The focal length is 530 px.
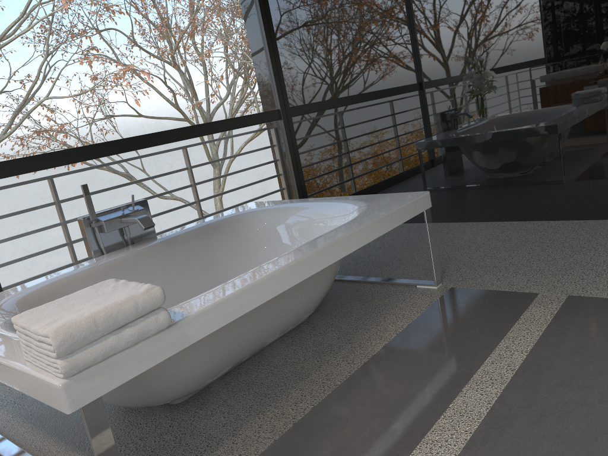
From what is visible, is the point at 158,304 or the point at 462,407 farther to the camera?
the point at 462,407

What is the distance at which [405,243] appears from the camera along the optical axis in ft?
12.0

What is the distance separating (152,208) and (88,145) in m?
1.82

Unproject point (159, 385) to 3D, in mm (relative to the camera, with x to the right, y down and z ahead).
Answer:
(-516, 579, 1879)

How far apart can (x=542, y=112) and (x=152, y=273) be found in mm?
2561

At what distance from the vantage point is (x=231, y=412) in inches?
76.5

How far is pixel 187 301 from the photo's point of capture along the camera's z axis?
5.53ft

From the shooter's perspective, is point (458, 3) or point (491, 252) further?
point (458, 3)

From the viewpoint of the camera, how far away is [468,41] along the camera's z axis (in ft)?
11.5

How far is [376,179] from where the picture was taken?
4.26 m

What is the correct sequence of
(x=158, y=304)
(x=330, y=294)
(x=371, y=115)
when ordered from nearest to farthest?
(x=158, y=304) → (x=330, y=294) → (x=371, y=115)

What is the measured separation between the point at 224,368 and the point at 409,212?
112cm

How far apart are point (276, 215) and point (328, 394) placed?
4.57ft

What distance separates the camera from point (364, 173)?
14.2 feet

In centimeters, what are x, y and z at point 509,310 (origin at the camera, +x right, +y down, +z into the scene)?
(90, 39, 232)

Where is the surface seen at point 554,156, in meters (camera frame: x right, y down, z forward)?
(1.60, -0.42, 3.36)

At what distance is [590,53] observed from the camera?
308cm

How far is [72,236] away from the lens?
14.8 feet

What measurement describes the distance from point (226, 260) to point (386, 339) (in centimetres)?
114

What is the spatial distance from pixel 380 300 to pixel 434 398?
3.17ft

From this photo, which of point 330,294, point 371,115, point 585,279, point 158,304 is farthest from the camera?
point 371,115

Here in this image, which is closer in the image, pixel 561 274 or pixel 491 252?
pixel 561 274

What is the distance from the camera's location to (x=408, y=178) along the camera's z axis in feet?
13.4
